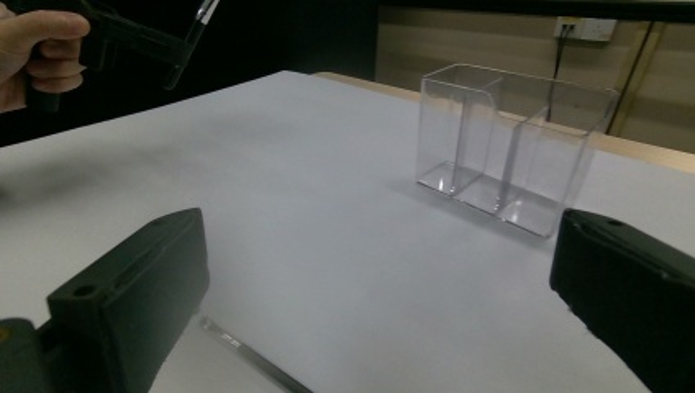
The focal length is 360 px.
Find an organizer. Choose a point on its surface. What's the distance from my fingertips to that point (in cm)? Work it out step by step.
Where the fingertips would meet: at (375, 216), depth ≈ 11.2 cm
Organizer: at (507, 121), depth ≈ 25.0 cm
Forward = object depth - fingertip depth = 25.0 - 11.2 = 13.8 cm
Right of the fingertips ≈ 10.4 cm
Down from the fingertips ≈ -5.8 cm
Total distance = √(forward² + right² + down²) = √(13.8² + 10.4² + (-5.8)²) = 18.2 cm
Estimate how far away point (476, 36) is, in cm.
145.3
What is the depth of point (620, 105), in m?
1.253
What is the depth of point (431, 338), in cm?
20.4
